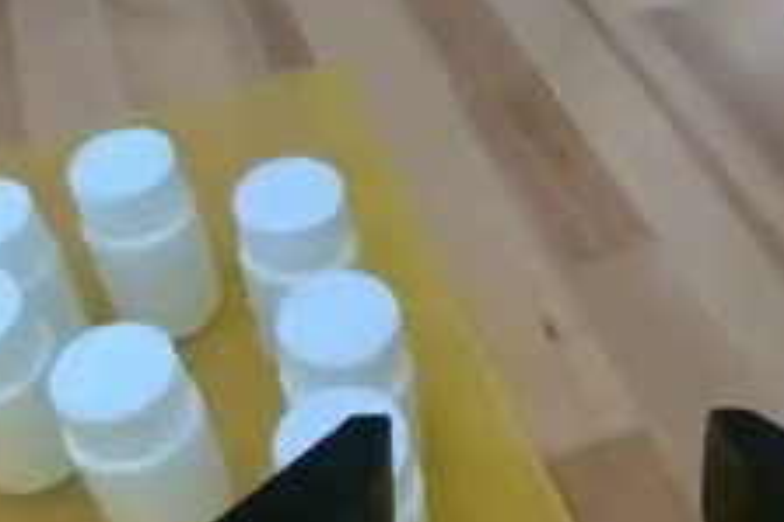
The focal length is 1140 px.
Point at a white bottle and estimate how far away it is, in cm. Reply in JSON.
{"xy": [148, 253], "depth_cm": 37.6}
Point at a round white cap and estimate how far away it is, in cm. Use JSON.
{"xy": [124, 173], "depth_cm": 37.1}
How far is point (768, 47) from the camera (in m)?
0.516
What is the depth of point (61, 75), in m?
0.532
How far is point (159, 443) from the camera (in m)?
0.314
